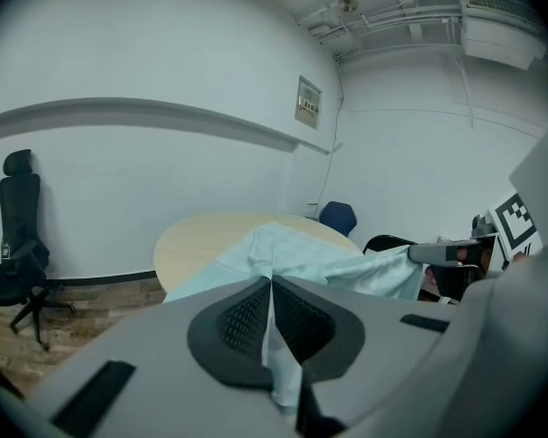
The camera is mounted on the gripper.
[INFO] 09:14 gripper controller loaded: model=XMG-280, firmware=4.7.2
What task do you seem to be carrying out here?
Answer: handling a piece of cloth
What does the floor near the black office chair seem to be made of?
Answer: It seems to be made of wood or wood-look planks.
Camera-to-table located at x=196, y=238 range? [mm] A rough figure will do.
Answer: 582 millimeters
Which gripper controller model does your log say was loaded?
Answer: The log says the model loaded was XMG-280.
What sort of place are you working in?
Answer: a plain indoor room with white walls
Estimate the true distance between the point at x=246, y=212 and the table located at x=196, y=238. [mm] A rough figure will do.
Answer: 509 millimeters
